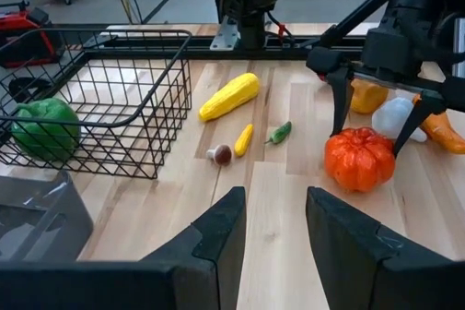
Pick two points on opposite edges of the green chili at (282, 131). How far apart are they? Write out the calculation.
Real size: about 4.3 cm
Edges: (268, 143), (291, 125)
Size in pixels = sqrt((291 - 268)^2 + (143 - 125)^2) = 29 px
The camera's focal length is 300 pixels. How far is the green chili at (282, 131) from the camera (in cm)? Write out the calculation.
Depth = focal length * real size / size in pixels = 300 * 4.3 / 29 = 44.5 cm
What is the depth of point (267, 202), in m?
0.363
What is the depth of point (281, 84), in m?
0.544
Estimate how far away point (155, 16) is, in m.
2.997
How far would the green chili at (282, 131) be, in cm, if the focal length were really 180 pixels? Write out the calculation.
Depth = focal length * real size / size in pixels = 180 * 4.3 / 29 = 26.7 cm
